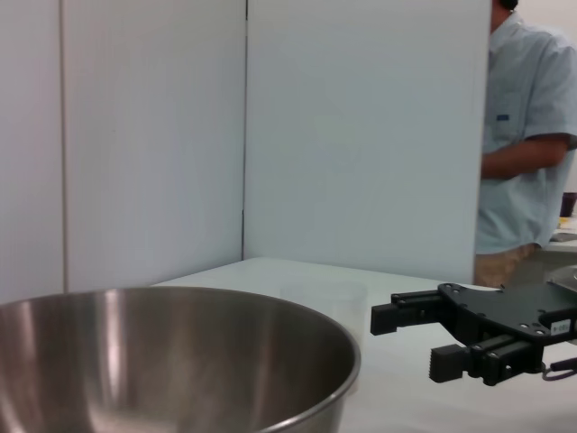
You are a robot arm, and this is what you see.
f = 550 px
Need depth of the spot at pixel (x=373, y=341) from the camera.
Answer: 55.9 cm
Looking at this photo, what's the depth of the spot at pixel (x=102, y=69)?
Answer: 65.8 cm
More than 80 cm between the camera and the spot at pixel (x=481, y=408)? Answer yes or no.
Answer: No
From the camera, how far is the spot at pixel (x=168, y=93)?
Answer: 76.5 cm
